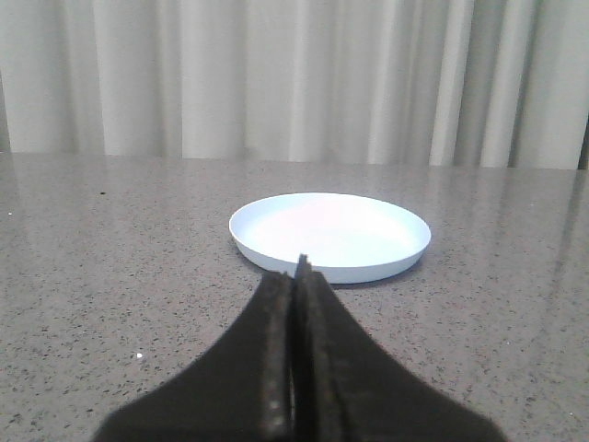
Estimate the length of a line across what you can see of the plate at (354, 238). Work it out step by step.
True size: about 17.5 cm
Opposite edges: (231, 233), (428, 242)
Apparent size = sqrt((428 - 231)^2 + (242 - 233)^2) = 197 px
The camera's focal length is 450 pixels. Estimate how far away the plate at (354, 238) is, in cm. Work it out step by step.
Distance = focal length * true size / apparent size = 450 * 17.5 / 197 = 40.0 cm
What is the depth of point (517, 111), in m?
0.75
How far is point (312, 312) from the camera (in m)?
0.10
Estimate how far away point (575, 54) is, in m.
0.70
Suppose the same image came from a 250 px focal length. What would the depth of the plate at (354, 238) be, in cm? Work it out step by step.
Distance = focal length * true size / apparent size = 250 * 17.5 / 197 = 22.2 cm
